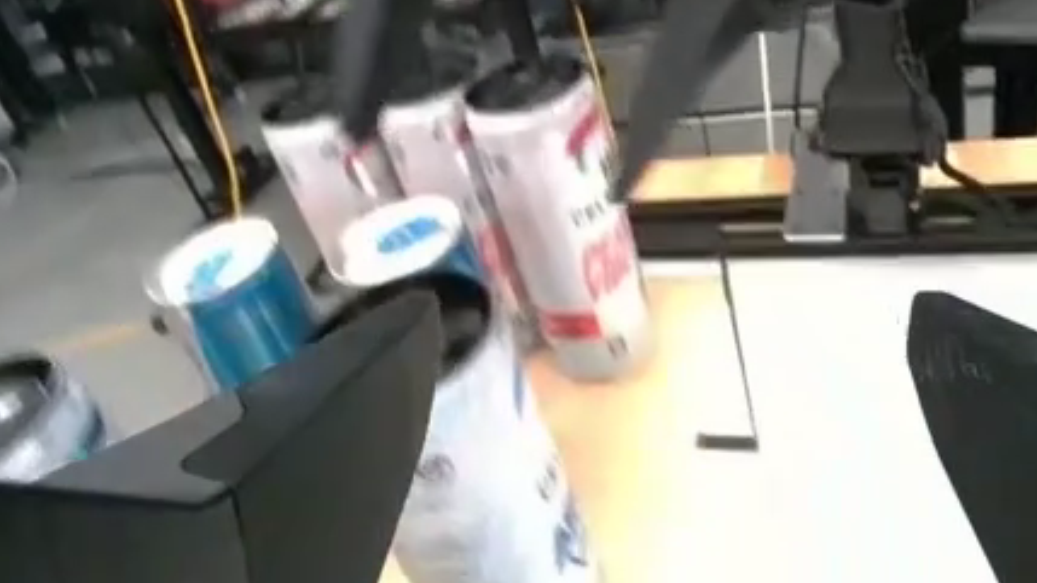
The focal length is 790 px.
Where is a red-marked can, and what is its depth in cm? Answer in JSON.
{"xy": [554, 216], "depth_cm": 33.3}
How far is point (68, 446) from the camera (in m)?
0.216
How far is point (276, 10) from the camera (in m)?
2.064
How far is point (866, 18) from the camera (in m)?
0.557
